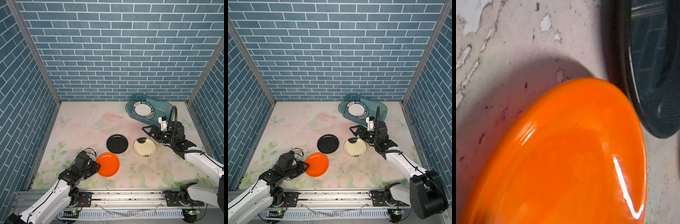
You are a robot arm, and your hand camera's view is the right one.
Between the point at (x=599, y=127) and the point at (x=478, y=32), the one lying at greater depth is the point at (x=599, y=127).
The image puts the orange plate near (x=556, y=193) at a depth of 127 mm.
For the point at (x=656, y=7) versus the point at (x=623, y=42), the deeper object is the point at (x=656, y=7).
